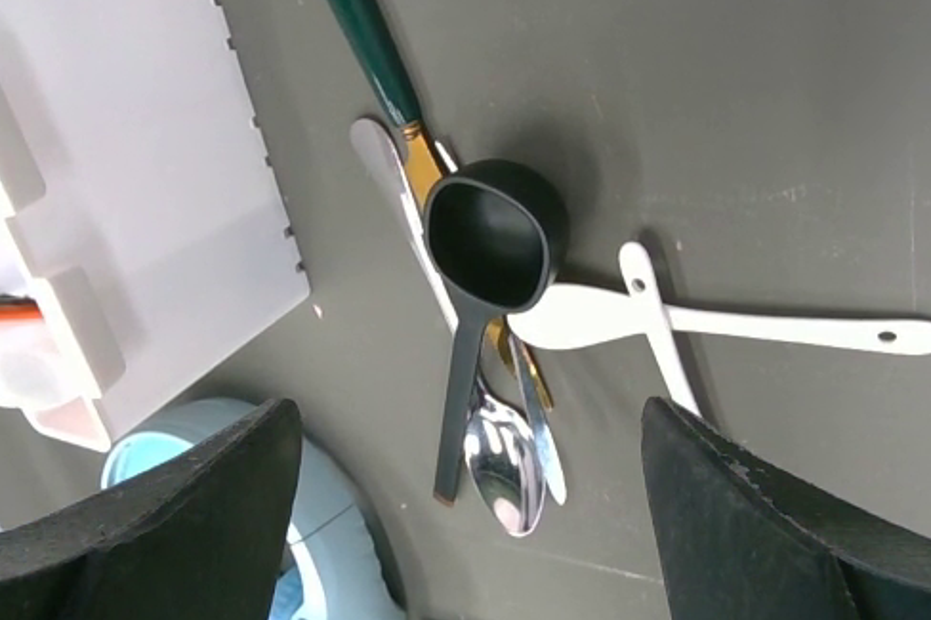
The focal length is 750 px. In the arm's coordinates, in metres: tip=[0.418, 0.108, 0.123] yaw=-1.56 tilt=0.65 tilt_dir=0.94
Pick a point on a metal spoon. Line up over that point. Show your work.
Metal spoon: at (498, 445)
Where the gripper would land: (651, 235)
Gap right in the image ≈ -0.048 m
Gap up in the image ≈ -0.097 m
Image right, in the arm's axes = (cos(yaw), sin(yaw)) = (cos(-1.56), sin(-1.56)) = (0.011, -1.000)
Image up, in the arm's axes = (-sin(yaw), cos(yaw)) = (1.000, 0.011)
Move = gap right × image right + gap up × image up = -0.048 × (0.011, -1.000) + (-0.097) × (1.000, 0.011) = (-0.098, 0.047) m
New position = tip + move = (0.418, 0.108) + (-0.098, 0.047) = (0.320, 0.155) m
Distance to move = √((-0.098)² + 0.047²) = 0.109 m
Lined up to begin with (within 0.02 m)? 0.109 ≥ 0.02, so no
